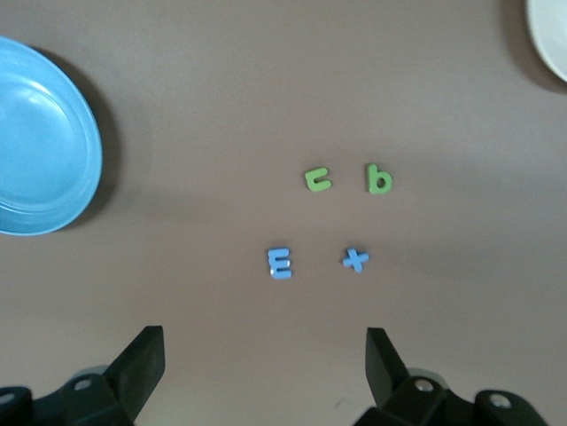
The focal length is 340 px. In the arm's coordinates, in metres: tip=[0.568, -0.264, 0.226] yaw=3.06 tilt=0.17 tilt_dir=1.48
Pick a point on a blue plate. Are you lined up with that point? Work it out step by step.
Blue plate: pixel (50, 139)
Going straight down, the gripper lands at: (277, 218)
Gap right in the image ≈ -0.240 m
Gap up in the image ≈ 0.094 m
Image right, in the arm's axes = (cos(yaw), sin(yaw)) = (cos(3.06), sin(3.06)) = (-0.997, 0.082)
Image up, in the arm's axes = (-sin(yaw), cos(yaw)) = (-0.082, -0.997)
Move = gap right × image right + gap up × image up = -0.240 × (-0.997, 0.082) + 0.094 × (-0.082, -0.997) = (0.232, -0.113) m
Goal = tip + move = (0.568, -0.264) + (0.232, -0.113) = (0.800, -0.377) m
Length of the move = √(0.232² + (-0.113)²) = 0.258 m
Lined up (within 0.02 m)? 0.258 ≥ 0.02, so no
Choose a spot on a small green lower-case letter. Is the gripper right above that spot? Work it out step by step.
Small green lower-case letter: pixel (378, 179)
Going straight down, the gripper lands at: (277, 218)
Gap right in the image ≈ 0.112 m
Gap up in the image ≈ 0.043 m
Image right, in the arm's axes = (cos(yaw), sin(yaw)) = (cos(3.06), sin(3.06)) = (-0.997, 0.082)
Image up, in the arm's axes = (-sin(yaw), cos(yaw)) = (-0.082, -0.997)
Move = gap right × image right + gap up × image up = 0.112 × (-0.997, 0.082) + 0.043 × (-0.082, -0.997) = (-0.115, -0.034) m
Goal = tip + move = (0.568, -0.264) + (-0.115, -0.034) = (0.453, -0.298) m
Length of the move = √((-0.115)² + (-0.034)²) = 0.120 m
Lined up (within 0.02 m)? 0.120 ≥ 0.02, so no
